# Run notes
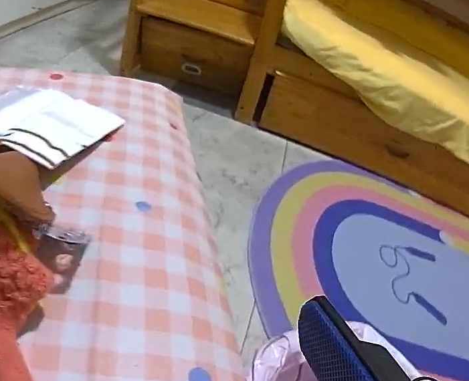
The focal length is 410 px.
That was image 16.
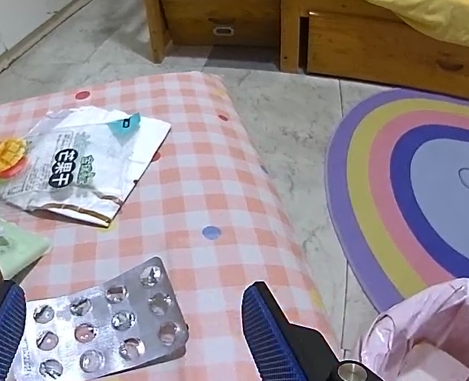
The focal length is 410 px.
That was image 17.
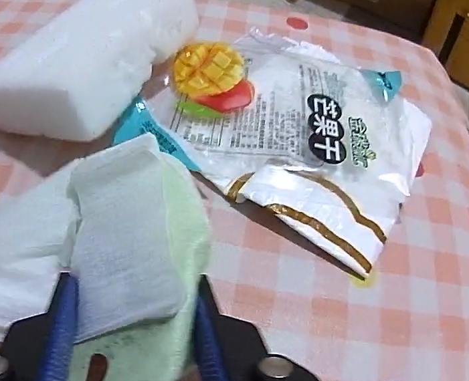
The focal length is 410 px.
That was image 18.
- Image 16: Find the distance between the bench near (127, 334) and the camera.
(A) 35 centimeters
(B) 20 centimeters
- (B) 20 centimeters
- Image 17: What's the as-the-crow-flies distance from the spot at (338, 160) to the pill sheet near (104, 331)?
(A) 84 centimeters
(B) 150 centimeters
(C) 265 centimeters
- (A) 84 centimeters
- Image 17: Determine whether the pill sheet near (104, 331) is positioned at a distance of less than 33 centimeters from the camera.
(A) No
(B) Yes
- (B) Yes
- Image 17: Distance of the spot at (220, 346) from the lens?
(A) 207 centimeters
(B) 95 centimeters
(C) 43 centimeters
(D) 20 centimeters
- (D) 20 centimeters
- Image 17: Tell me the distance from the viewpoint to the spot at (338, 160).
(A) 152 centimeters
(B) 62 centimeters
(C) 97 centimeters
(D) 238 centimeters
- (C) 97 centimeters
